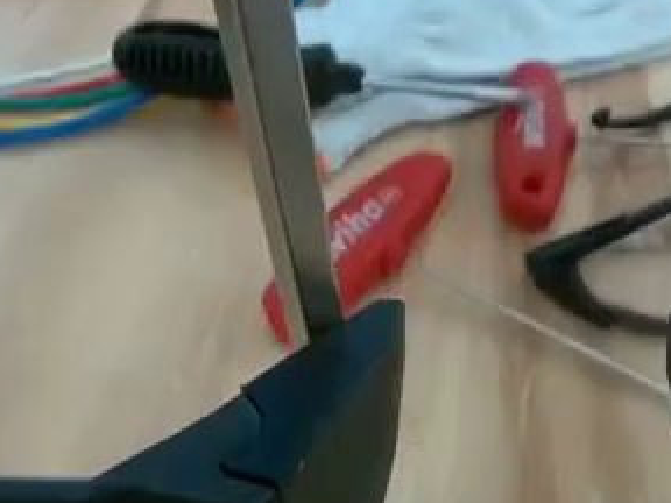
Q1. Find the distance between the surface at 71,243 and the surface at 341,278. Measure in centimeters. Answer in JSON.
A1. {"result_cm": 9.8}

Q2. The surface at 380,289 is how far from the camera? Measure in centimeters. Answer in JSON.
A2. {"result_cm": 22.2}

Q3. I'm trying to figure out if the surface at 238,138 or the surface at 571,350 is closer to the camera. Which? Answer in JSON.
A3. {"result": "surface at 571,350"}

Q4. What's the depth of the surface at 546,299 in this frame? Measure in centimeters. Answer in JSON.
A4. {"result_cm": 20.8}

